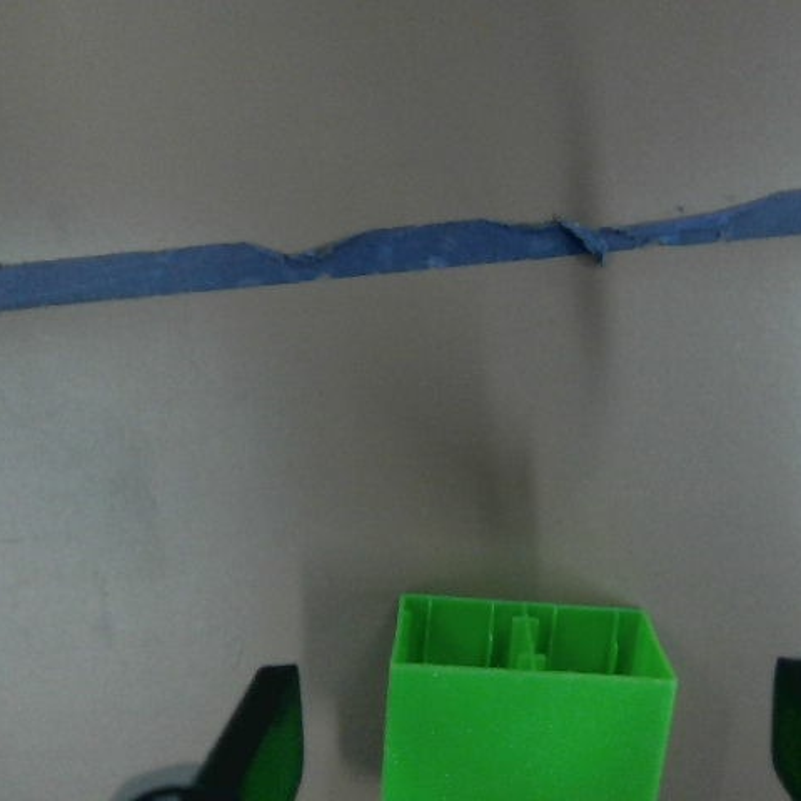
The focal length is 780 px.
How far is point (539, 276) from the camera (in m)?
0.176
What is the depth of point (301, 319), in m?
0.177
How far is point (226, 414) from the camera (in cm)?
18.2
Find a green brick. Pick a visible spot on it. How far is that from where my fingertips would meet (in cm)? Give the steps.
Where the fingertips would meet: pixel (533, 682), depth ≈ 16.0 cm
Green brick: pixel (523, 701), depth ≈ 16.2 cm
Forward = object depth − fingertip depth = 16.2 − 16.0 = 0.2 cm
Right of the fingertips ≈ -0.2 cm
Down from the fingertips ≈ 0.5 cm
Straight-line distance = √(forward² + right² + down²) = √(0.2² + (-0.2)² + 0.5²) = 0.6 cm
